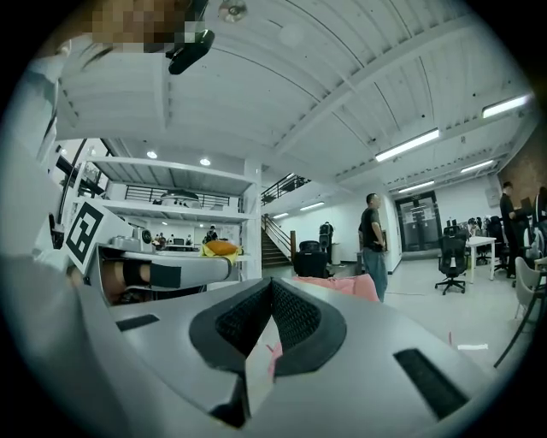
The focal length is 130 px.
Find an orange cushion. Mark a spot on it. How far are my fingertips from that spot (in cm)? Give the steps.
Where the fingertips would meet: pixel (265, 277), depth ≈ 10.7 cm
Orange cushion: pixel (219, 246), depth ≈ 108.9 cm
Forward = object depth − fingertip depth = 108.9 − 10.7 = 98.2 cm
Right of the fingertips ≈ -47.7 cm
Down from the fingertips ≈ 21.4 cm
Total distance = √(forward² + right² + down²) = √(98.2² + (-47.7)² + 21.4²) = 111.2 cm
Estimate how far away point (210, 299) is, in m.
0.068
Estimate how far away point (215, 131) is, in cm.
176.8
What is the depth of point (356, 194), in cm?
378.6
